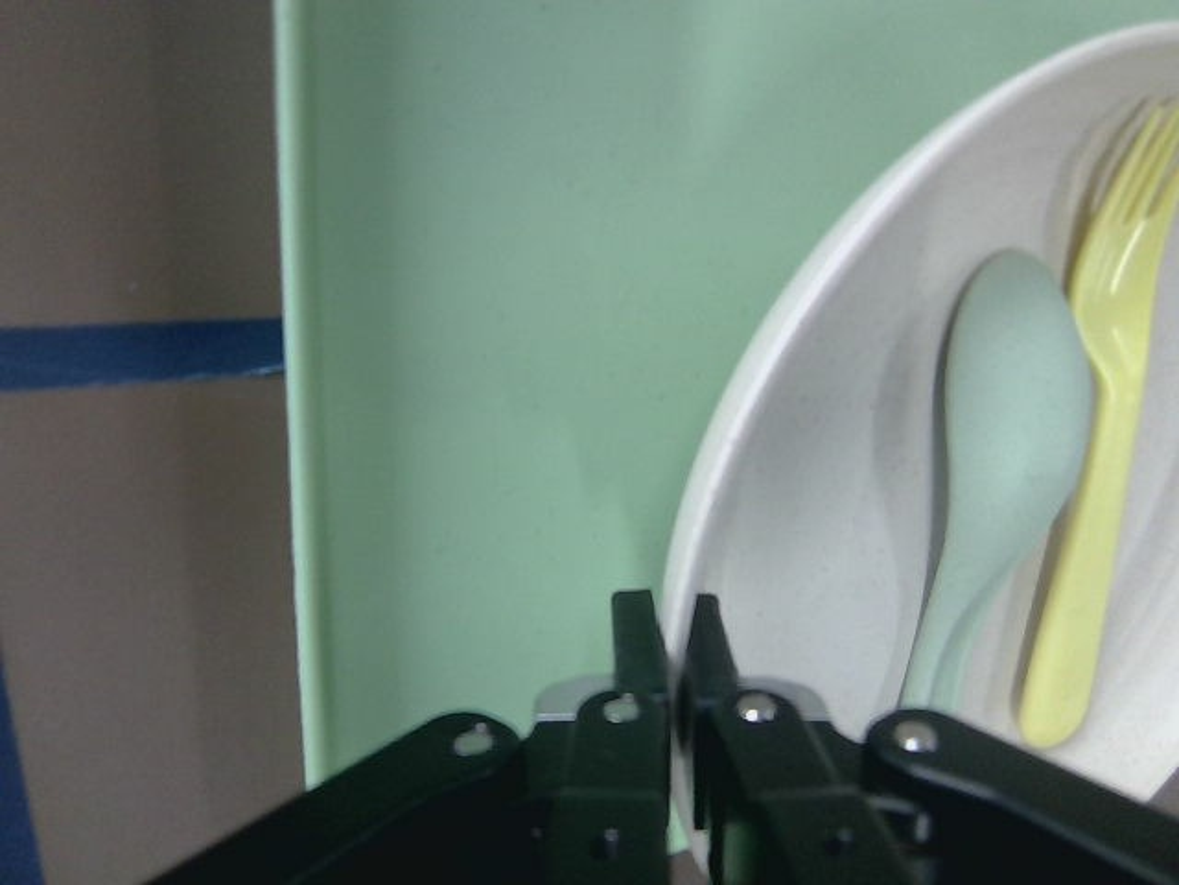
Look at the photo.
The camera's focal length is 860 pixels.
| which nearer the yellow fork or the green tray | green tray |
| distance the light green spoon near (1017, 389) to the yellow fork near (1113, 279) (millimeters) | 41 |
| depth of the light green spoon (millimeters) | 166 |
